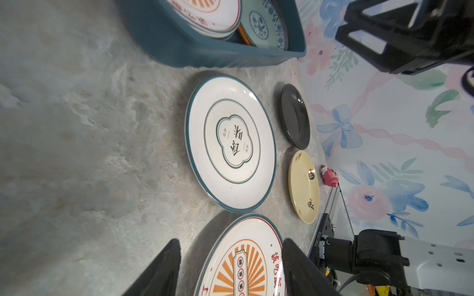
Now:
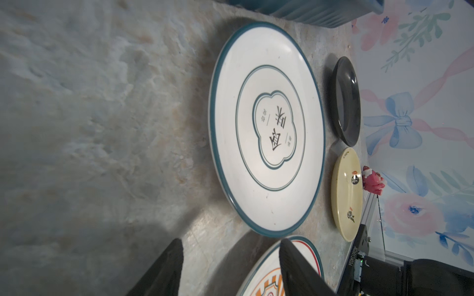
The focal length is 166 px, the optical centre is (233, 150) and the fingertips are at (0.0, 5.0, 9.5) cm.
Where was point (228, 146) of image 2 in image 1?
[199, 154]
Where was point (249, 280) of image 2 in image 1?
[218, 242]
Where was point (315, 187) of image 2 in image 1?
[269, 180]
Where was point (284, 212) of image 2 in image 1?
[245, 197]
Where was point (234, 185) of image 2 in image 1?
[206, 179]
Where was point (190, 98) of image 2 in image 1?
[173, 126]
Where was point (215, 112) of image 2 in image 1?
[189, 133]
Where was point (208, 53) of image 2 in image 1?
[182, 97]
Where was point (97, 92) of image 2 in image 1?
[120, 128]
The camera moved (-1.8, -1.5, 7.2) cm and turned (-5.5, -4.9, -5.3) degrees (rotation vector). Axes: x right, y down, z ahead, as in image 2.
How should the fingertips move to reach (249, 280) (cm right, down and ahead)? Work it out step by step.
Match in image 1: (218, 242)
Lens distortion: small
With the camera's turn undone = (218, 242) rotated by (5.5, 4.9, 5.3) degrees = (225, 221)
Disparity in y = 221 - 280 = -59 px
Pixels from centre = 221 - 150 = 71 px
Depth = (focal length * move down - pixels from centre * move ahead) / disparity = (166 * (-1.5) - 71 * 7.2) / (-59) = (-249 - 511.2) / (-59) = -760.2 / (-59) = 12.9 cm
Right of the camera: about 1.3 cm
Down from the camera: about 9.4 cm
From the fingertips = (right, down, depth) - fingertips = (1.3, 9.4, 12.9) - (0.0, 5.0, 9.5) = (1.3, 4.4, 3.4) cm
Is that point where the fingertips would close? no
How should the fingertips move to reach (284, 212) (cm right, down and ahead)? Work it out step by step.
Match in image 1: (245, 197)
Lens distortion: small
With the camera's turn undone = (245, 197) rotated by (5.5, 4.9, 5.3) degrees = (255, 182)
Disparity in y = 182 - 212 = -30 px
Pixels from centre = 182 - 150 = 32 px
Depth = (focal length * move down - pixels from centre * move ahead) / disparity = (166 * (-1.5) - 32 * 7.2) / (-30) = (-249 - 230.4) / (-30) = -479.4 / (-30) = 16.0 cm
Right of the camera: about 4.9 cm
Down from the camera: about 5.6 cm
From the fingertips = (right, down, depth) - fingertips = (4.9, 5.6, 16.0) - (0.0, 5.0, 9.5) = (4.9, 0.6, 6.5) cm
Is that point where the fingertips would close? no
